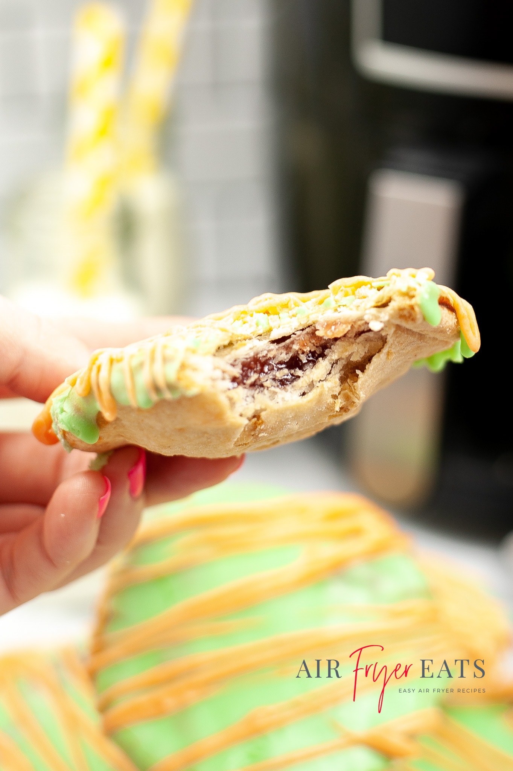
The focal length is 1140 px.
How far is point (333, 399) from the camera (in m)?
0.268
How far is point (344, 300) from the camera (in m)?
0.261
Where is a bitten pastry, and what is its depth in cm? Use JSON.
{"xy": [261, 370], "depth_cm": 26.2}
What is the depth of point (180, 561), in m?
0.386
